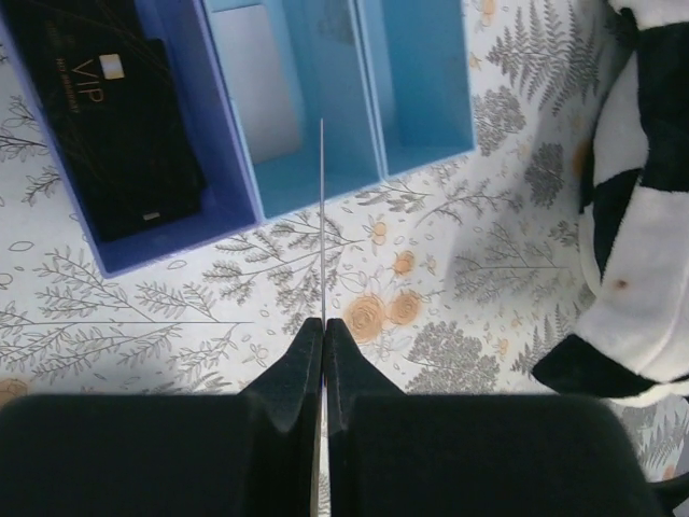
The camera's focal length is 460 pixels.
Roughly how far is the spot at (276, 159) from the spot at (70, 340) in the actual scene (inches)? Reply in plain English.

Around 6.3 inches, point to point.

How far is the spot at (641, 197) away from the spot at (213, 331) (inches)? Reply in plain English.

Just about 12.9 inches.

Between the spot at (398, 157) and the spot at (641, 197), what's closest to the camera? Reply in plain English.

It's the spot at (398, 157).

What is the depth value of the spot at (645, 264) (inches)? Reply in plain English.

I'd estimate 13.1 inches.

How far off is the spot at (276, 159) from whoever took this picture (inches)? Reply in plain English.

I'd say 11.4 inches.

